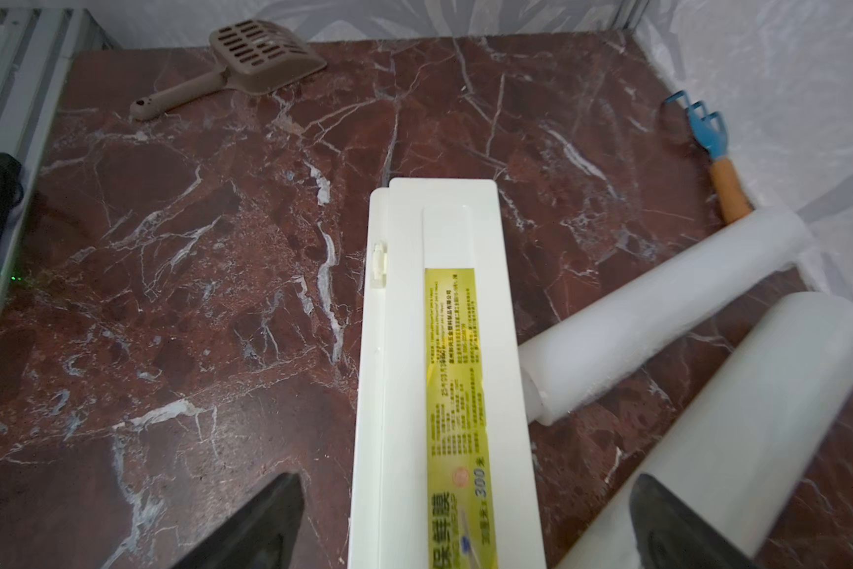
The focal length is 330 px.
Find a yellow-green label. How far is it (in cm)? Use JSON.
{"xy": [461, 539], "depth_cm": 15.0}
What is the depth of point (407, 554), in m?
0.15
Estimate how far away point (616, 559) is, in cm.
18.9
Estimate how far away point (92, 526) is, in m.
0.20
